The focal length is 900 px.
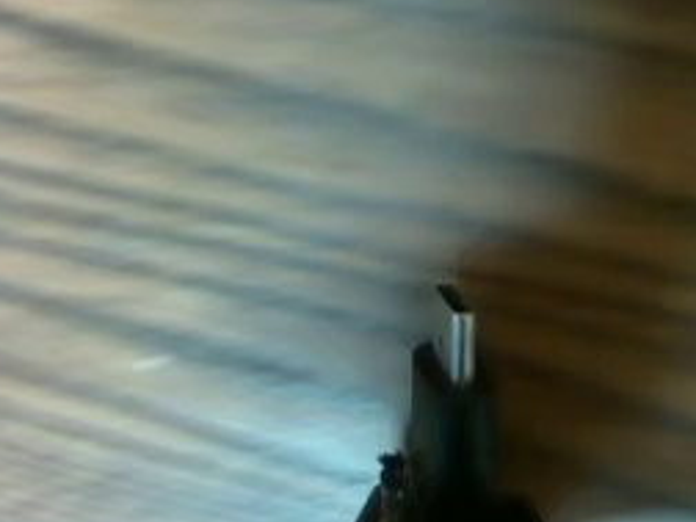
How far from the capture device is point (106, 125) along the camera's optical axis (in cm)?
9.6

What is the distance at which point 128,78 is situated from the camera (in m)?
0.093

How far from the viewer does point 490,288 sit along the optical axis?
90 millimetres

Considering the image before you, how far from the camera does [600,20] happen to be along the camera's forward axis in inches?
3.05

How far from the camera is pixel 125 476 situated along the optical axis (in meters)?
0.112

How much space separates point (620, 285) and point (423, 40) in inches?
1.21

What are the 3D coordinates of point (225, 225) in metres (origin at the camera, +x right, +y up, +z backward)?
(-0.012, 0.004, -0.096)

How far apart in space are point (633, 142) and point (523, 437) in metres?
0.034

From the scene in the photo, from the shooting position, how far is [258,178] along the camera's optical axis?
9.3cm

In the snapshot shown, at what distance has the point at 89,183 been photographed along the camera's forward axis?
0.099 m

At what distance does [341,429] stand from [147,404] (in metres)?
0.023

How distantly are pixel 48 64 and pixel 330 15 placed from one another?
0.031m

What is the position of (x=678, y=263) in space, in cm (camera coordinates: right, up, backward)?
(3.2, 0.0, -8.4)

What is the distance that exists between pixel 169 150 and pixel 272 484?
4.0 centimetres

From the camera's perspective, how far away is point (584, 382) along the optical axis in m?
0.091

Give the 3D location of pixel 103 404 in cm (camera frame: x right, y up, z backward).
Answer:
(-2.7, -1.6, -10.9)

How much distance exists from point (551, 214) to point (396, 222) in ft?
0.051

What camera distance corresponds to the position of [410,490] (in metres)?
0.094
